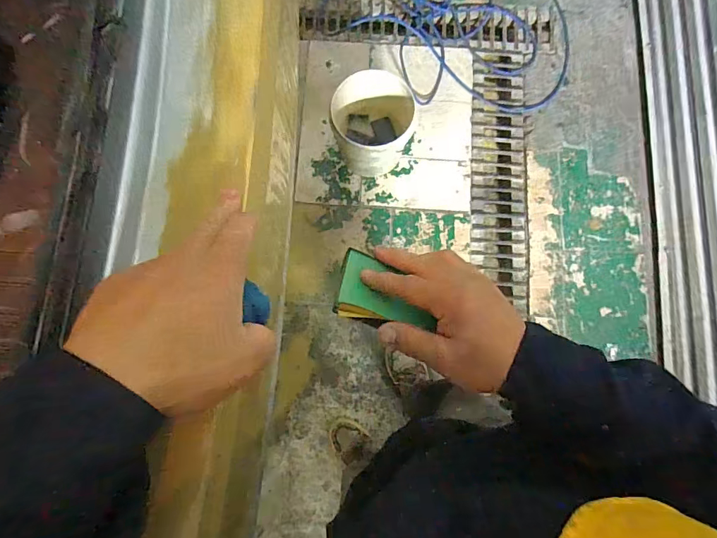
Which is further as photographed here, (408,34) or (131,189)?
(408,34)

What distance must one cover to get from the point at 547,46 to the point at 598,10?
0.258 metres

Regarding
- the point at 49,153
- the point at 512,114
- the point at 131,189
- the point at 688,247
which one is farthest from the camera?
the point at 512,114

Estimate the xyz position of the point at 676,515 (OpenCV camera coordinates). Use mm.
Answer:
(173, 134, 231)

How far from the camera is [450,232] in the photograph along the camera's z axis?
5.107 feet

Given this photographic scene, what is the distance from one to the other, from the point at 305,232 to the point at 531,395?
125.7cm

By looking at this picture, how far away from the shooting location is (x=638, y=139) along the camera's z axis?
1.682 meters

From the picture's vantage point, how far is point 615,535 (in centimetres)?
22.7

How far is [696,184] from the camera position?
143.5cm

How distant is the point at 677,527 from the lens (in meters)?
0.223

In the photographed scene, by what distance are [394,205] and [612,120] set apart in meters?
0.972

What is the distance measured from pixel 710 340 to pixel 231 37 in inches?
64.10

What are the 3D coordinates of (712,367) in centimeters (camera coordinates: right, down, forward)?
(110.8, 30.8, 133.2)

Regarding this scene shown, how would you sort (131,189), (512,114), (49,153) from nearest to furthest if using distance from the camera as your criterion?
1. (49,153)
2. (131,189)
3. (512,114)

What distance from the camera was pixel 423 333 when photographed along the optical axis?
1.157 feet

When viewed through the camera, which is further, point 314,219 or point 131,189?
point 314,219

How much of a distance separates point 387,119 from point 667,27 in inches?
45.46

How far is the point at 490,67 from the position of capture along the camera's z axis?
1.707 meters

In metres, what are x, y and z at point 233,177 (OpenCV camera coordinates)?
(-0.104, -0.076, 0.354)

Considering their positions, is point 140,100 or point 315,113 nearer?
point 140,100

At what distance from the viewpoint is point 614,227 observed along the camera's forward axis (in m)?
1.598

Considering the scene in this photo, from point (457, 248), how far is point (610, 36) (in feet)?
3.638

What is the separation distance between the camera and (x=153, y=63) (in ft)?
1.172
